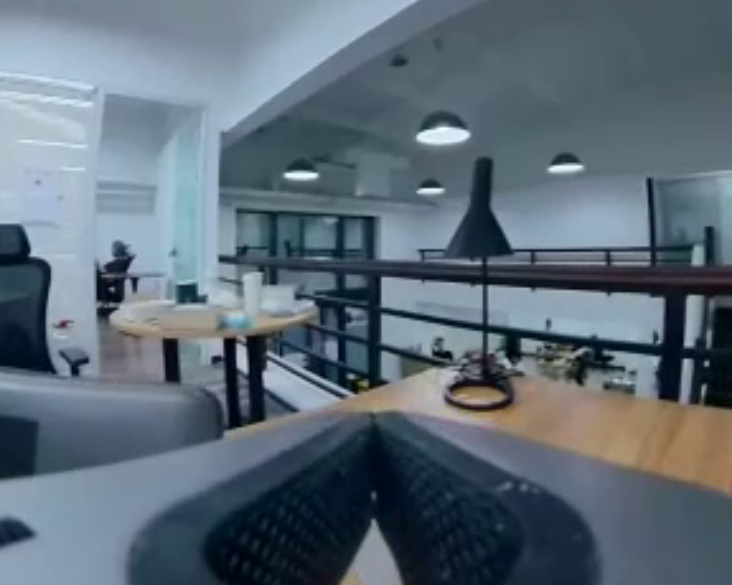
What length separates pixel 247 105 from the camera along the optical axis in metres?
2.830

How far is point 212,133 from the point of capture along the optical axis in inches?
124.82

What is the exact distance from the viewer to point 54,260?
2.520 meters

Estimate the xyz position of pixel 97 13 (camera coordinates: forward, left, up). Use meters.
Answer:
(2.350, 2.340, 2.267)

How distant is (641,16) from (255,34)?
3.909 m

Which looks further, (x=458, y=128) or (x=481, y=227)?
(x=458, y=128)

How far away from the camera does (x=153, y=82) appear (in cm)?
277.7

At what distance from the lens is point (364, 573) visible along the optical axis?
321 millimetres

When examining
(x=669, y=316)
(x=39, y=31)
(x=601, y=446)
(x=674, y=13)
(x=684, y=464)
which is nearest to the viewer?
(x=684, y=464)

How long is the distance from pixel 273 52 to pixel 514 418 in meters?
2.893

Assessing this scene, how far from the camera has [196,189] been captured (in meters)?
3.255

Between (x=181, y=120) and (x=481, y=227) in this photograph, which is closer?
(x=481, y=227)

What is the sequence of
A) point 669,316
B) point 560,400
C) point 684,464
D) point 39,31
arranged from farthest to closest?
point 39,31 > point 669,316 > point 560,400 > point 684,464

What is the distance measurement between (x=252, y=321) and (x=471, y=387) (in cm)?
100.0

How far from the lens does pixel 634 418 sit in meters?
0.606

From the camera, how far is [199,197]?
3216 mm

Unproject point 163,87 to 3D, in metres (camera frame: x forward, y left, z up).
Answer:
(2.833, 1.802, 1.735)

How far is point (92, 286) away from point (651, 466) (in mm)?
3434

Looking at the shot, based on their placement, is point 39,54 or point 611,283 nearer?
point 611,283

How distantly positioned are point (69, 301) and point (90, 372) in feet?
2.011

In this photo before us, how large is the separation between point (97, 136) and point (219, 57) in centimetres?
134.5

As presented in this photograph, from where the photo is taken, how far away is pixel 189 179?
341.8cm

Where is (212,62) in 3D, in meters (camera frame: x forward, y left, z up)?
(3.037, 1.468, 2.102)
